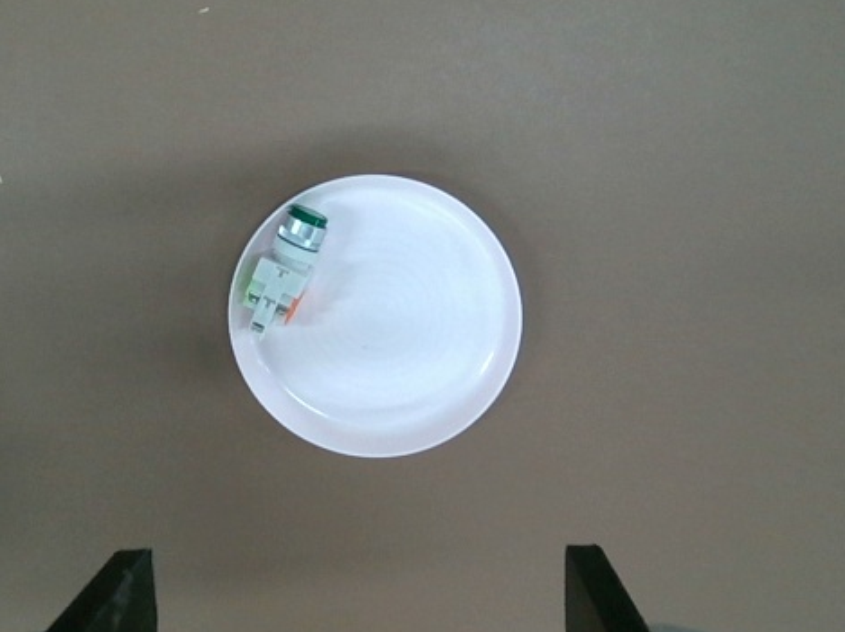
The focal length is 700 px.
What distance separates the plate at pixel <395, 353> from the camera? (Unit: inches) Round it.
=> 18 inches
